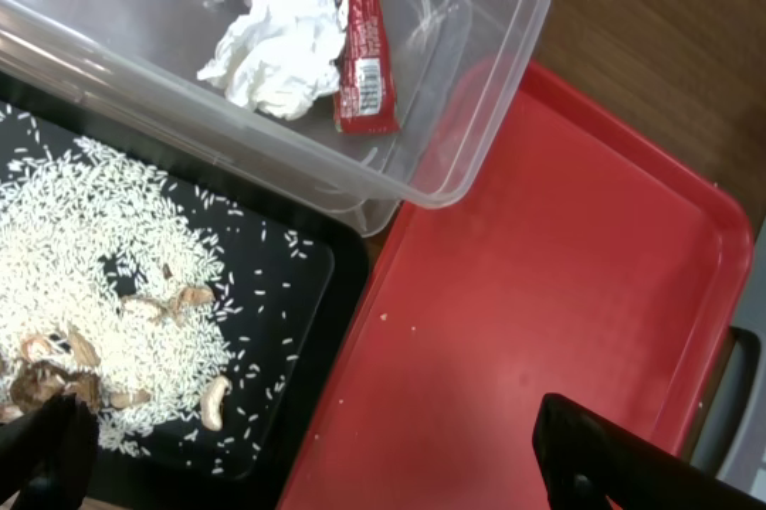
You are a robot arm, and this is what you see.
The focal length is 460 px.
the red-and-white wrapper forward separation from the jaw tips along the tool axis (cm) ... 22.4
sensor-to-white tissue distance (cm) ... 26.0
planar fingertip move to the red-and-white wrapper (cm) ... right: 3.1 and up: 3.6
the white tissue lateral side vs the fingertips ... left
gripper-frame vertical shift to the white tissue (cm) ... up: 5.5
